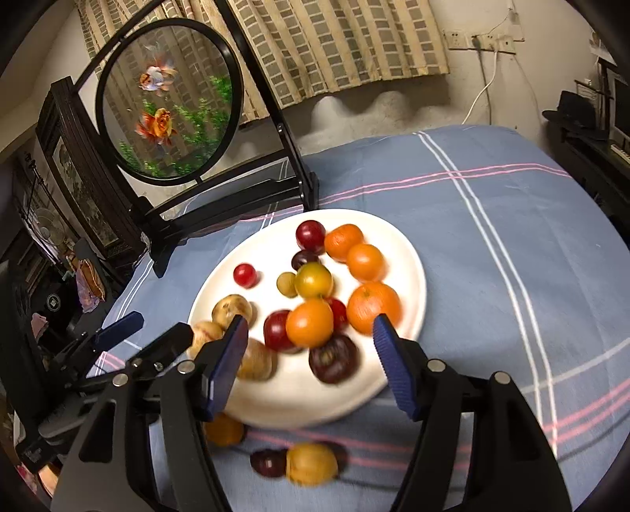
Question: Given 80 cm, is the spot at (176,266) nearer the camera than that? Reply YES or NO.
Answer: YES.

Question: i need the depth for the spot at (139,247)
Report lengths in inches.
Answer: ~48.7 in.

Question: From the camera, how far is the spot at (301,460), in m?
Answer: ~0.120 m.

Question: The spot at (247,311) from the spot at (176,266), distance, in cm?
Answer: ~26.1 cm.

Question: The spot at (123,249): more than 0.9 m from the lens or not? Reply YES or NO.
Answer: YES.

